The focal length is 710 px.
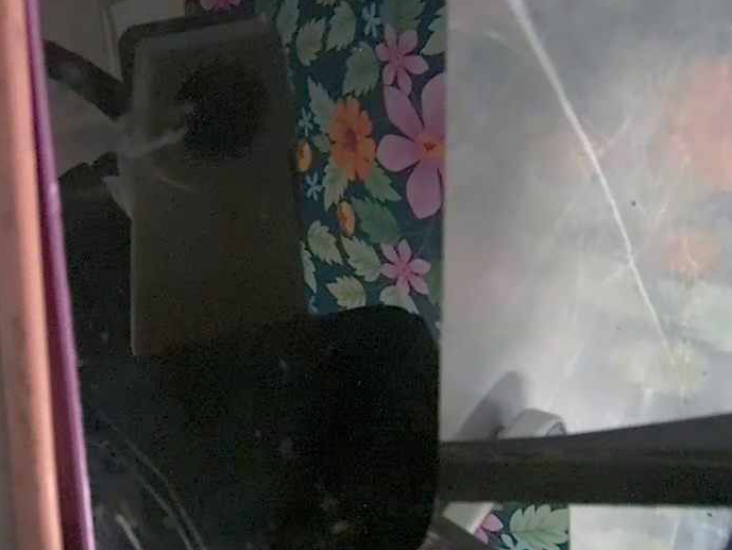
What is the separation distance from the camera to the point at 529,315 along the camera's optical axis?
0.209m

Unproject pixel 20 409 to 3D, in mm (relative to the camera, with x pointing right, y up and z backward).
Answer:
(-40, -15, -77)

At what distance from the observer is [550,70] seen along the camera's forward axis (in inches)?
7.77

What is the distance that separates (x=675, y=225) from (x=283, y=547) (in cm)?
22.1

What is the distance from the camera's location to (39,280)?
0.074m

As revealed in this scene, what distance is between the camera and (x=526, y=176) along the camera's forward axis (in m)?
0.194

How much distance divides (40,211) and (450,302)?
11.3 centimetres

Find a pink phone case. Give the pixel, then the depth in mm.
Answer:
[3,229], 74 mm

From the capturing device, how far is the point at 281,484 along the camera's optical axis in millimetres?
117

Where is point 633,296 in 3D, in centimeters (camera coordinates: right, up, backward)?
(8.0, -0.8, -27.6)

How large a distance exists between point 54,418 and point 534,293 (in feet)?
0.504

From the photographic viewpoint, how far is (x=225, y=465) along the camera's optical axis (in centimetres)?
10.9

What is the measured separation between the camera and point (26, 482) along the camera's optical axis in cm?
7.8

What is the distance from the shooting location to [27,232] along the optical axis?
0.073 metres
